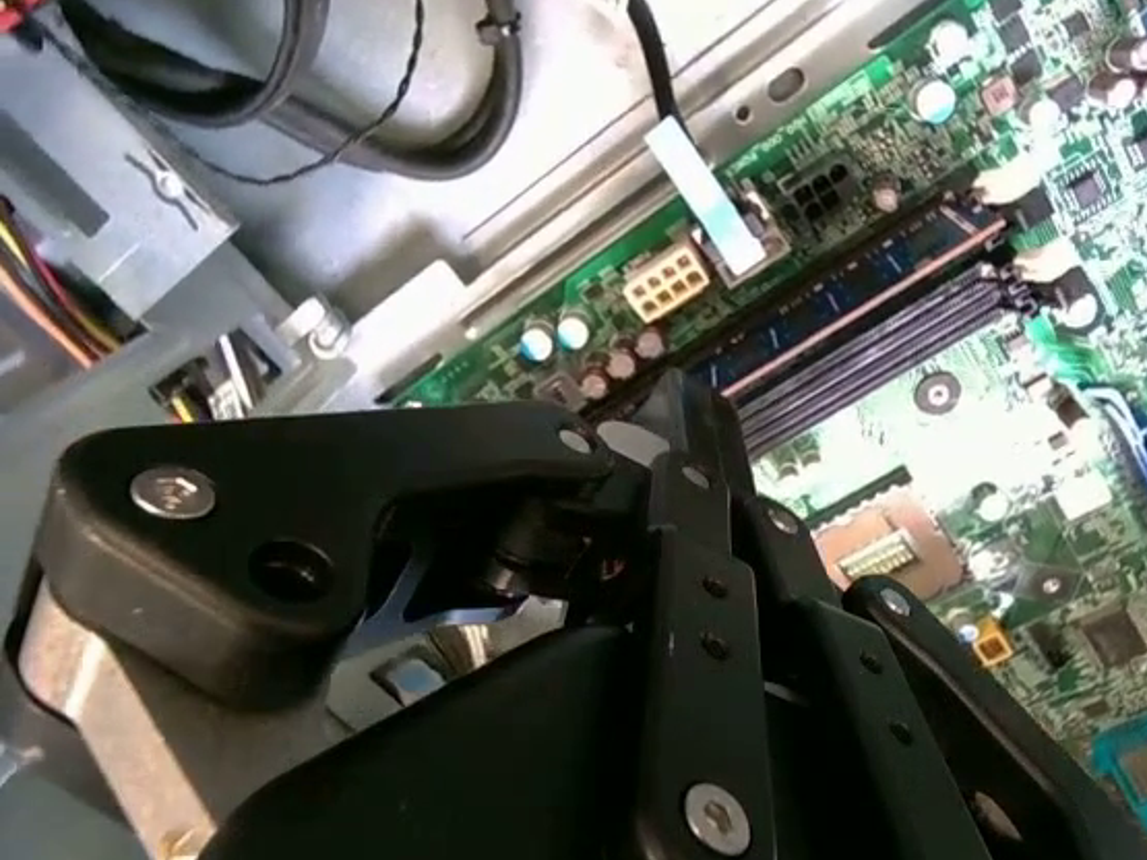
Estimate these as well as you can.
Determine whether the white plug is wider than 30 mm.
Answer: No.
How far is the ram from where the picture was taken?
Answer: The range from the camera to the ram is 174 mm.
From where this photo was taken, how far away is the white plug?
Answer: The white plug has a depth from the camera of 190 mm.
How long is the white plug at its longest point?
Answer: The actual length of the white plug is close to 21 mm.
